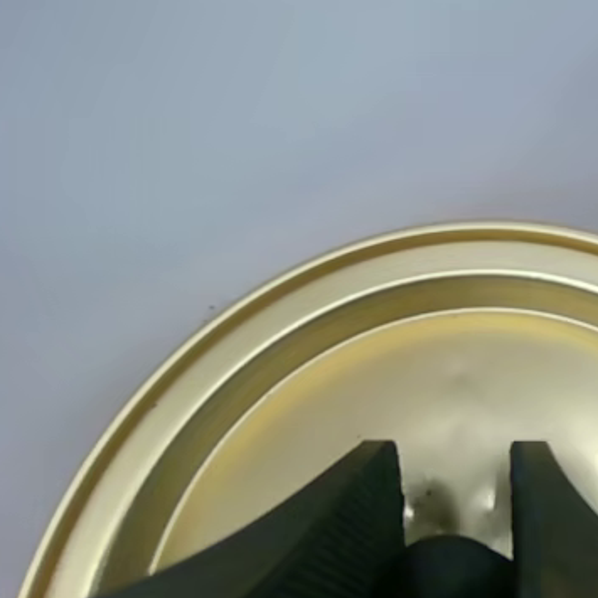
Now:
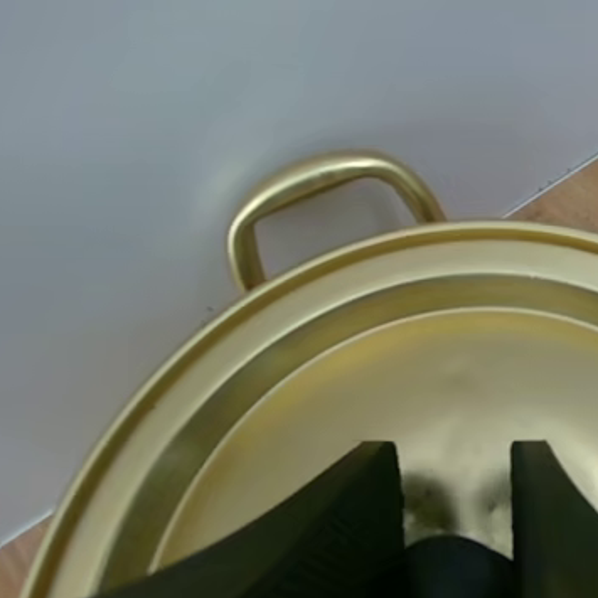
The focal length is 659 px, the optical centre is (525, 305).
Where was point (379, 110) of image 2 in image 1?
out of view
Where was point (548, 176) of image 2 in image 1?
out of view
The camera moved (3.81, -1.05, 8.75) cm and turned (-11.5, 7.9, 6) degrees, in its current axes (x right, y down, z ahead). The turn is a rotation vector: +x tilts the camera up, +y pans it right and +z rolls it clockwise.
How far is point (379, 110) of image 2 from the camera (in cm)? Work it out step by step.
In image 1: out of view, so can't triangulate
Depth by eye ≈ 16.9 cm
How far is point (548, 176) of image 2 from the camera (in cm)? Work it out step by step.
In image 1: out of view, so can't triangulate
Depth by eye ≈ 25.6 cm
